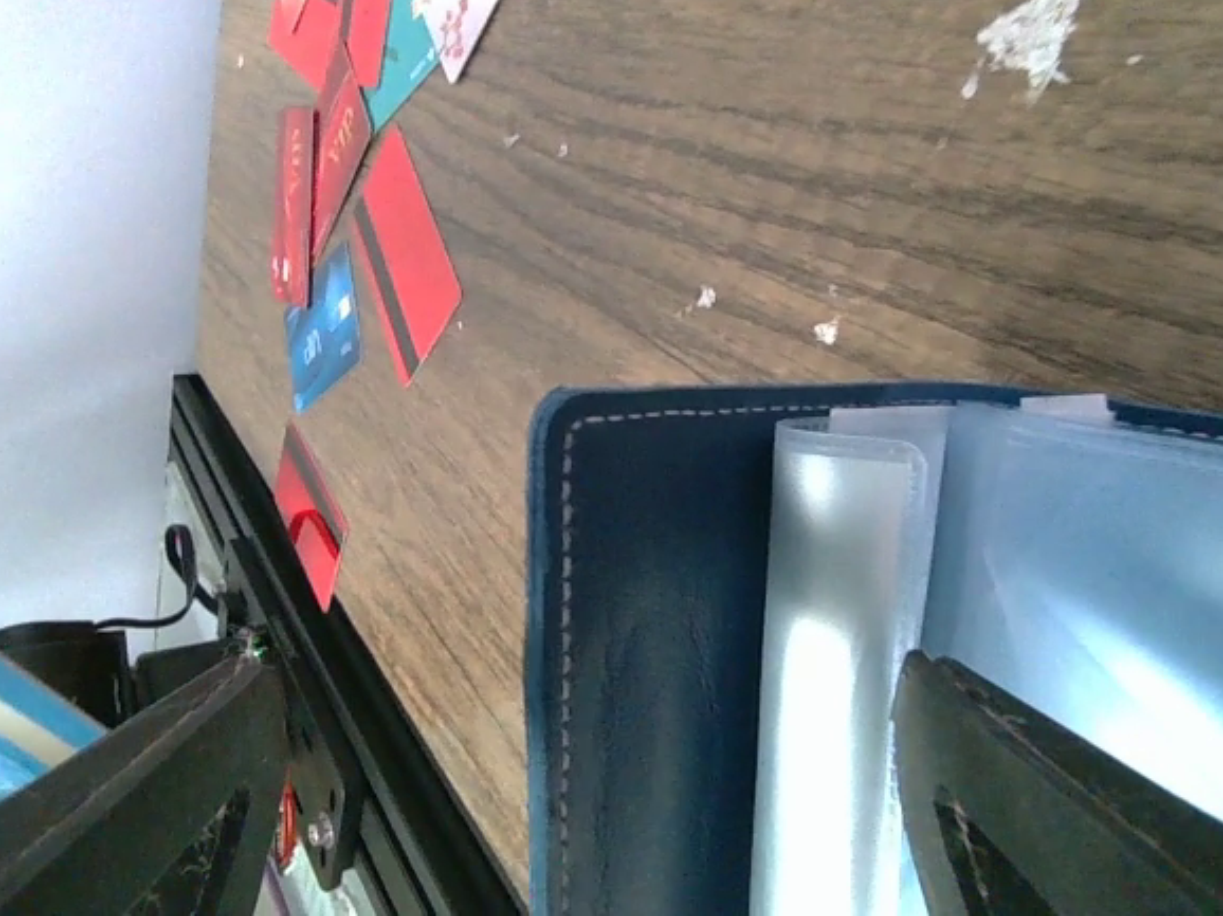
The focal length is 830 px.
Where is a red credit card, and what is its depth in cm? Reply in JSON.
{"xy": [290, 265], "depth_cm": 39.9}
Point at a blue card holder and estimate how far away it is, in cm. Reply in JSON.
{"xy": [648, 481], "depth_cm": 9.8}
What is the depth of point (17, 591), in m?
0.641
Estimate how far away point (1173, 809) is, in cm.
6.1
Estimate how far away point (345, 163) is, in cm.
34.1
